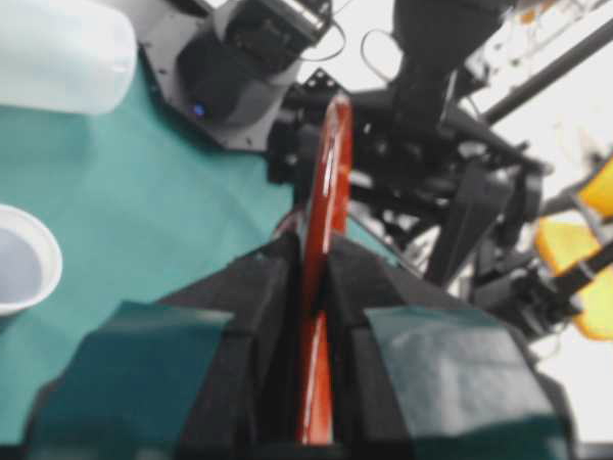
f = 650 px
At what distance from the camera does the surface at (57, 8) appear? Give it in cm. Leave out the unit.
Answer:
59.0
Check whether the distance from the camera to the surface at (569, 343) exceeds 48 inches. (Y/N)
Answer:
Y.
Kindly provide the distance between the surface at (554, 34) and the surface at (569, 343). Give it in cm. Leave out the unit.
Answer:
175.2
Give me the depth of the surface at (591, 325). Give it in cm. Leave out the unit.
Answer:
189.3
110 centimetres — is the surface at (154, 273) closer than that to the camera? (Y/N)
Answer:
Y.
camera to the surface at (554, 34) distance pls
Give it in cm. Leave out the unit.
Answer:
353.0
